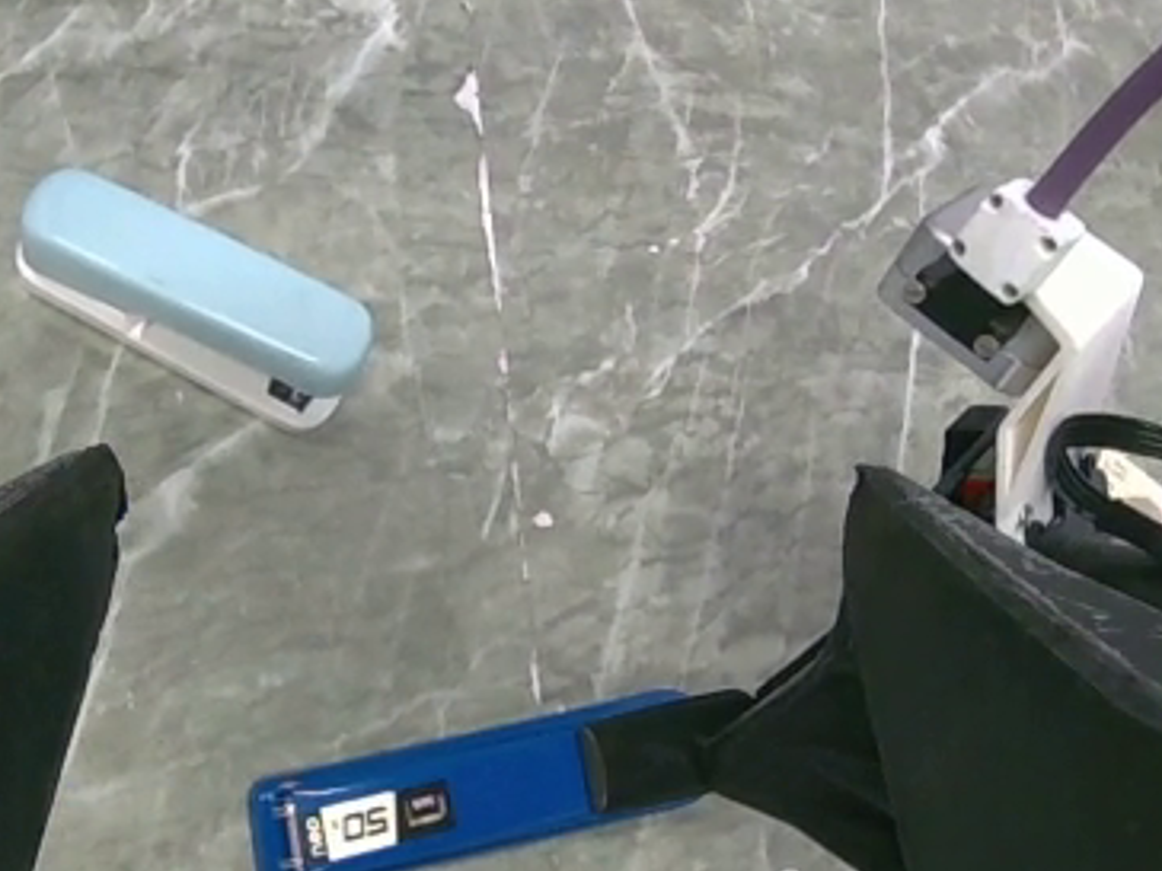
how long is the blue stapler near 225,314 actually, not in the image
102 mm
